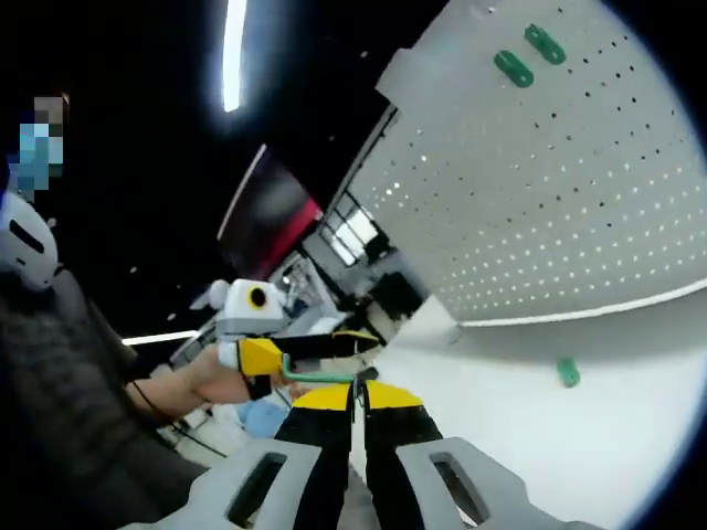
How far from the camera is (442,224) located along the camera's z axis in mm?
338

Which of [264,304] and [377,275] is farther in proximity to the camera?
[377,275]

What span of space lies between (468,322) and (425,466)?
46.4cm

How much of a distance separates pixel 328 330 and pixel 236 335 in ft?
2.063

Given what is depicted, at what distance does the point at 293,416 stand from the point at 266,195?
2.659 feet

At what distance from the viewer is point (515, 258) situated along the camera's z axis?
27.0 centimetres

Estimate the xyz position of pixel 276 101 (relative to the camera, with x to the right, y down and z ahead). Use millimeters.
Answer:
(-856, -1816, 1861)

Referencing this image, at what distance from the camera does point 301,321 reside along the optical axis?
4483 mm

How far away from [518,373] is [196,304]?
5.808 metres

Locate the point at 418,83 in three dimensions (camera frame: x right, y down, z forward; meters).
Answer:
(0.689, -2.187, 1.966)

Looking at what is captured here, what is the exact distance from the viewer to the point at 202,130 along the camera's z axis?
60.16 inches

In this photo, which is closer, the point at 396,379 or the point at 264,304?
the point at 264,304

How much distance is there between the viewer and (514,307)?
32.0 centimetres

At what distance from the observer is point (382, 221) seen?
17.27 inches

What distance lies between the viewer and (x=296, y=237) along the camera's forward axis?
0.776m

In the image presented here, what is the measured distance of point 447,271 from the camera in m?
0.395

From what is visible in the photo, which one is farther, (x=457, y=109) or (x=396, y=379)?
(x=396, y=379)

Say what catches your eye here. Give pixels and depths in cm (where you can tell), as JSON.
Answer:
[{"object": "green hook", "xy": [320, 377]}, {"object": "white table", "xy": [520, 410], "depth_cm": 19.5}]
